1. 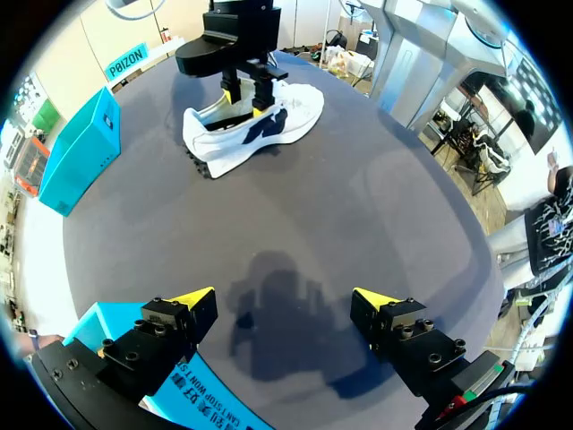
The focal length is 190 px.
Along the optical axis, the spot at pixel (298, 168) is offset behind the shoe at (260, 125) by 4.5 centimetres.
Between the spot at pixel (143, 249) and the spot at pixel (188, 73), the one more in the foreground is the spot at pixel (188, 73).
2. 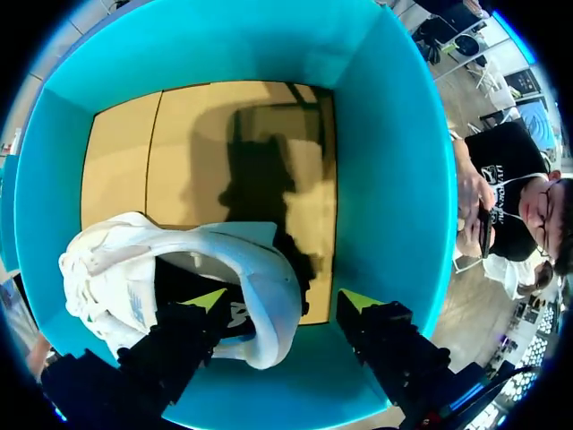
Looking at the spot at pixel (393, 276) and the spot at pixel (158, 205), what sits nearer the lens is the spot at pixel (393, 276).
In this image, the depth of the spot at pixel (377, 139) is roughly 11.5 centimetres.
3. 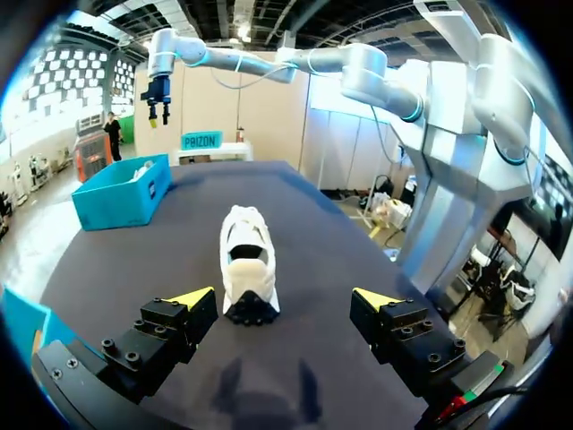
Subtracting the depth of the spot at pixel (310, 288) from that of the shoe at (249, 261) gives -11.9 centimetres.
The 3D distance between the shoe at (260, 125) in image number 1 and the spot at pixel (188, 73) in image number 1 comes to 15.8 centimetres.
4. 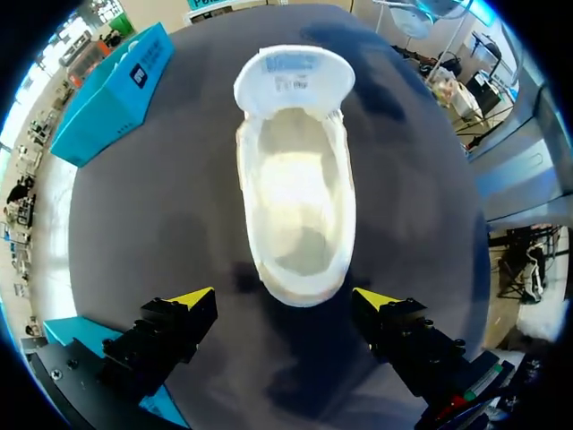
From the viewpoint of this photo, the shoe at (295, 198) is 21.8 centimetres away.
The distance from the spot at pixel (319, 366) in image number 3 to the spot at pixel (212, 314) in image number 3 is 21.2 centimetres.
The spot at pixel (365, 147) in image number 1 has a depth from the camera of 34.3 centimetres.
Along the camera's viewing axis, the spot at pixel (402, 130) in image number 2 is 8.7 centimetres out.
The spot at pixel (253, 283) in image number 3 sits 23.6 centimetres from the camera.
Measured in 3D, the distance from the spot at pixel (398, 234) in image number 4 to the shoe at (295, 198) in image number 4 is 14.1 centimetres.
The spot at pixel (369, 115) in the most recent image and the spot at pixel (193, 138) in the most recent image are 28.2 centimetres apart.
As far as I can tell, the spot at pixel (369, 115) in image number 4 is 24.9 centimetres from the camera.
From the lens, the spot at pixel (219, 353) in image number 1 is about 21.7 centimetres away.
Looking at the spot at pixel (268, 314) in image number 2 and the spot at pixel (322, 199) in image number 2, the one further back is the spot at pixel (322, 199) in image number 2.
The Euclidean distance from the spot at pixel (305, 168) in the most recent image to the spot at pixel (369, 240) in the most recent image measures 11.7 centimetres.
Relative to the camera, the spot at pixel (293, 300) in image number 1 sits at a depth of 24.9 centimetres.
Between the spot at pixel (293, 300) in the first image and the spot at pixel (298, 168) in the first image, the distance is 21.4 centimetres.
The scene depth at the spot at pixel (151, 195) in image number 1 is 29.9 centimetres.
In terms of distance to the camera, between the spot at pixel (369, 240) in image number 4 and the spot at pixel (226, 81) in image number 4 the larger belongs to the spot at pixel (226, 81) in image number 4.
